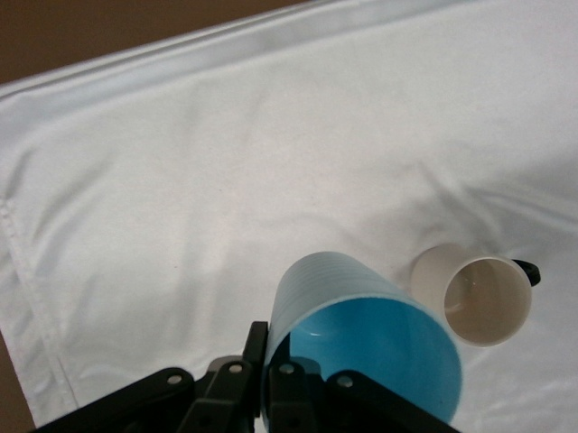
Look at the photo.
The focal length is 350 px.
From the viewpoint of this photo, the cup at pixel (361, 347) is 0.20m away.
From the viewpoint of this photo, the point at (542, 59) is 0.41m away.
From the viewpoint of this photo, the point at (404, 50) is 0.40m away.
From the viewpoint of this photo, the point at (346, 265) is 0.17m away.
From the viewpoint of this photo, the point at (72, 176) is 0.38m away.
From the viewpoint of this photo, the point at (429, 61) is 0.40m away.
